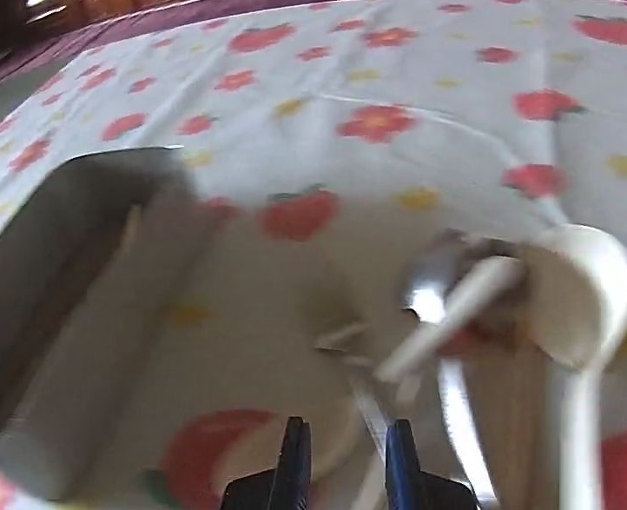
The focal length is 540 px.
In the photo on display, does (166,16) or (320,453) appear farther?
(166,16)

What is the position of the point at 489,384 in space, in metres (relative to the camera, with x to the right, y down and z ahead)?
(0.073, 0.053, 0.211)

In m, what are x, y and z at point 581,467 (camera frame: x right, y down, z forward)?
(0.096, 0.075, 0.163)

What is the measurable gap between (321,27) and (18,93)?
0.517 meters

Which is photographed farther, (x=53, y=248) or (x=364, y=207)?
(x=53, y=248)

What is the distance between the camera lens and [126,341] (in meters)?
0.252

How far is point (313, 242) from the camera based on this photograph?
0.986 feet

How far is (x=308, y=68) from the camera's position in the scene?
48.2 centimetres

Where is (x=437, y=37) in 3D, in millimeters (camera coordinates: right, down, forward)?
(116, -212, 478)

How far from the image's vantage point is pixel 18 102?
0.701 m

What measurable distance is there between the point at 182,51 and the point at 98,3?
111.3 cm

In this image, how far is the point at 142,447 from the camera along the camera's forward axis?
9.01 inches

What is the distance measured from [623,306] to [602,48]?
33.3 cm

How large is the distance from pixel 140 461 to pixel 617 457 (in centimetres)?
20.5

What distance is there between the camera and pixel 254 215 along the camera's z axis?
332 millimetres

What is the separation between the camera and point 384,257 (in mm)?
279

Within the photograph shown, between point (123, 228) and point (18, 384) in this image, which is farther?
point (123, 228)

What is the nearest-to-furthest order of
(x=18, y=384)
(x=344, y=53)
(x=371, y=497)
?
(x=371, y=497)
(x=18, y=384)
(x=344, y=53)

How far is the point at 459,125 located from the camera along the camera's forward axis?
0.355m

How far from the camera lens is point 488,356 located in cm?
22.1

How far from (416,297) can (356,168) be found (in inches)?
5.05

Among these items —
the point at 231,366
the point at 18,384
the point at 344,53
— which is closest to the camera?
the point at 231,366

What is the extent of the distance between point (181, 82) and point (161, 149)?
0.254 meters
